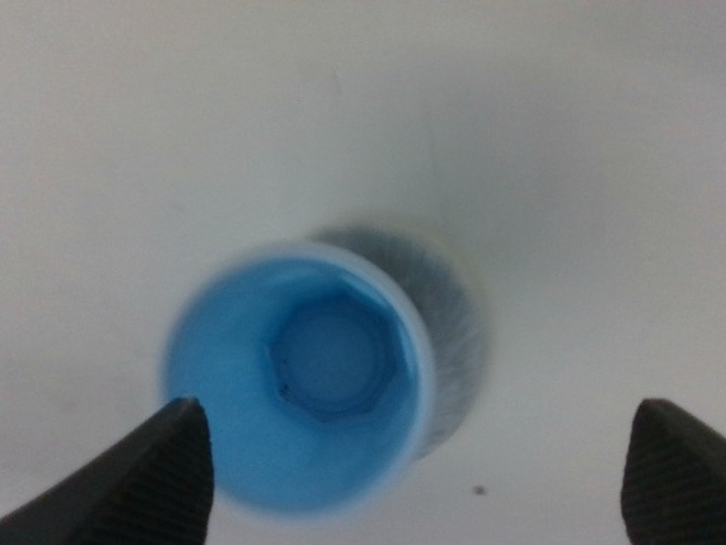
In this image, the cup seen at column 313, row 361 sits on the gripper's left.
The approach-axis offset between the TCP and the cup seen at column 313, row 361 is 12.4 cm.
